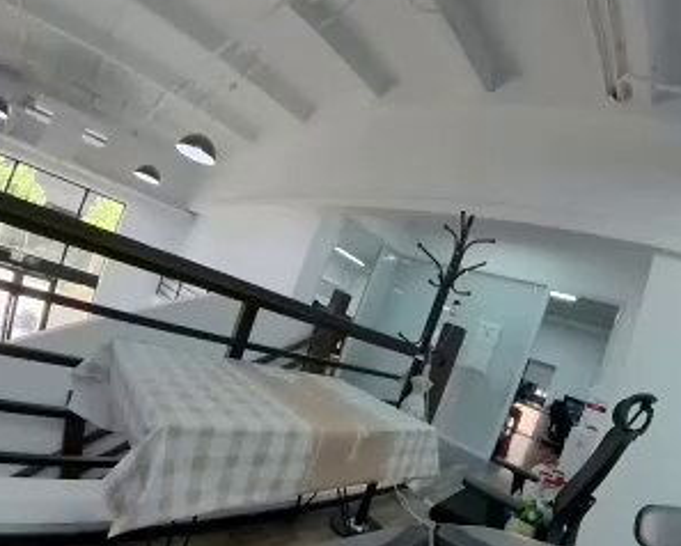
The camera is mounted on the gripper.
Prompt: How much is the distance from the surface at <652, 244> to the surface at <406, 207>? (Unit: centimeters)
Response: 213.2

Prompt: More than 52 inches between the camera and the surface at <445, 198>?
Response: yes

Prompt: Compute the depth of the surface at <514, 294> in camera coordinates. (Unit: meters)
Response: 4.122

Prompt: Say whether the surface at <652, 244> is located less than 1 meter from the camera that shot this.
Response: no

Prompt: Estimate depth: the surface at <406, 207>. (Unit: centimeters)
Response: 333.5

